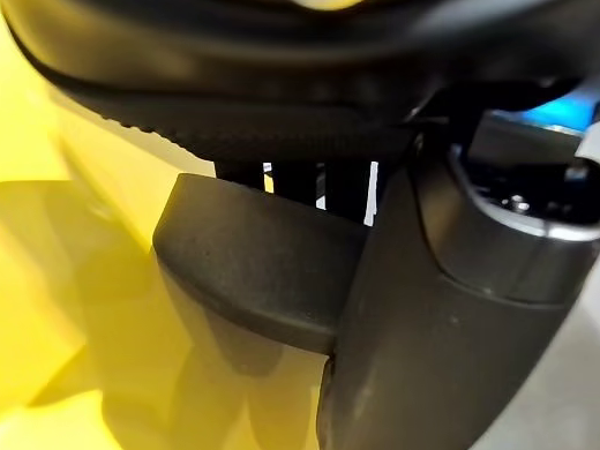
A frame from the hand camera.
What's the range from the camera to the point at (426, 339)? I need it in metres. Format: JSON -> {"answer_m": 0.067}
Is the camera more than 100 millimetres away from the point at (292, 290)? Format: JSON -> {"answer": false}
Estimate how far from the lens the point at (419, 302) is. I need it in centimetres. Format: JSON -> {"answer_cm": 6.4}
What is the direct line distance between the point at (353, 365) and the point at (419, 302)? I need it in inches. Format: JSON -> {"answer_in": 1.0}
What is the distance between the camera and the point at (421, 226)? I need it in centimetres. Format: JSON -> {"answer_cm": 6.1}
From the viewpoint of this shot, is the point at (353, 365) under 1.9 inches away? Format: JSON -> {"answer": false}
